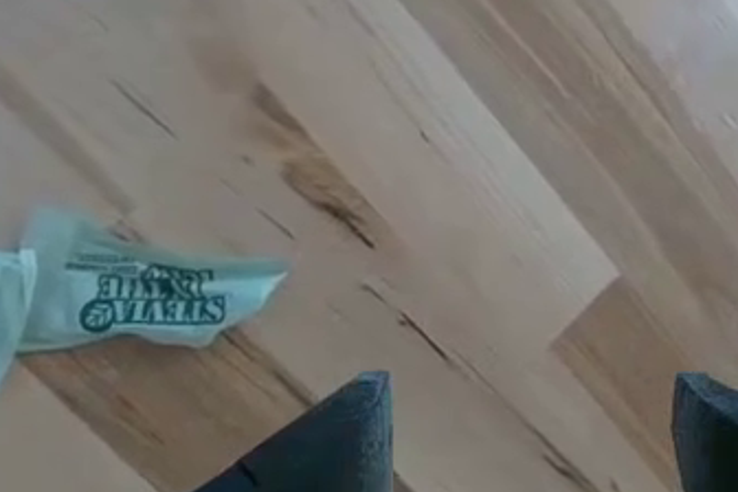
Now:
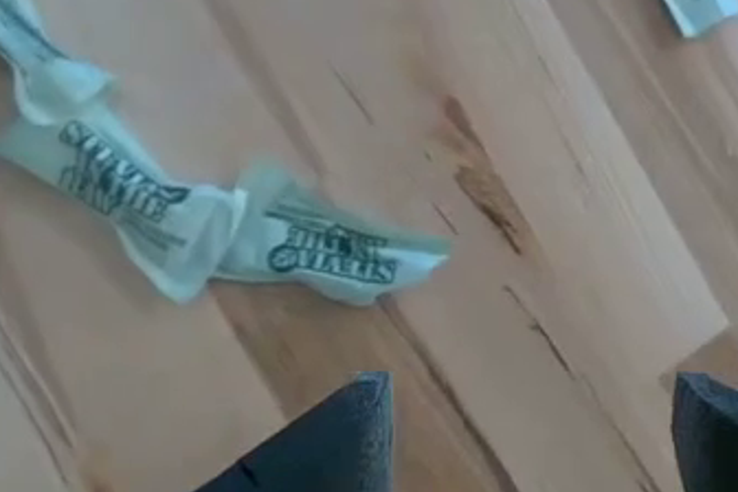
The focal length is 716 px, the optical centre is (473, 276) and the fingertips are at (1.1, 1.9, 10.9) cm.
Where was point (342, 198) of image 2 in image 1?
[153, 230]
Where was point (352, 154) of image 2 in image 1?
[155, 177]
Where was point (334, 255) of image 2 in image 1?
[156, 300]
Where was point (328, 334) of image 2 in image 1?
[173, 381]
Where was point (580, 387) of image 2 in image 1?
[465, 375]
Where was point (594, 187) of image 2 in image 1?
[444, 153]
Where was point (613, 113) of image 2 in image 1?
[454, 62]
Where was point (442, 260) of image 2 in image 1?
[280, 280]
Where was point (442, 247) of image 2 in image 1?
[277, 265]
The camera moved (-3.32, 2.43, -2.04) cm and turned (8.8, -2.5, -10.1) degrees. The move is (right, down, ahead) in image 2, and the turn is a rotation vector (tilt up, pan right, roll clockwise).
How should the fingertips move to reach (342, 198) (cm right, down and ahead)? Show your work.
Same point in image 1: (153, 230)
Lens distortion: small
Without the rotation = (153, 230) rotated by (-8.8, 2.5, 10.1) degrees = (194, 288)
Shift in x = 194 - 342 = -148 px
Pixels from centre = 194 - 473 = -279 px
Depth = (focal length × move right - pixels from centre × move ahead) / shift = (716 × (-3.32) - (-279) × (-2.04)) / (-148) = (-2377.12 - 569.16) / (-148) = -2946.28 / (-148) = 19.9 cm
Right of the camera = (x - centre x) × depth / focal length = (342 - 473) × 19.9 / 716 = -3.6 cm
Down from the camera = (y - centre y) × depth / focal length = (198 - 276) × 19.9 / 716 = -2.2 cm
From the fingertips = (right, down, depth) - fingertips = (-3.6, -2.2, 19.9) - (1.1, 1.9, 10.9) = (-4.7, -4.1, 9.0) cm
Between the fingers? no
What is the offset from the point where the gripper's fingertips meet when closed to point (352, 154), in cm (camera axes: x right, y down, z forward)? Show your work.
Same point in image 1: (155, 177)
Lens distortion: small
Without the rotation = (155, 177) rotated by (-8.8, 2.5, 10.1) degrees = (208, 238)
Shift in x = 208 - 352 = -144 px
Pixels from centre = 208 - 473 = -265 px
Depth = (focal length × move right - pixels from centre × move ahead) / shift = (716 × (-3.32) - (-265) × (-2.04)) / (-144) = (-2377.12 - 540.6) / (-144) = -2917.72 / (-144) = 20.3 cm
Right of the camera = (x - centre x) × depth / focal length = (352 - 473) × 20.3 / 716 = -3.4 cm
Down from the camera = (y - centre y) × depth / focal length = (154 - 276) × 20.3 / 716 = -3.5 cm
From the fingertips = (right, down, depth) - fingertips = (-3.4, -3.5, 20.3) - (1.1, 1.9, 10.9) = (-4.5, -5.4, 9.4) cm
Between the fingers? no
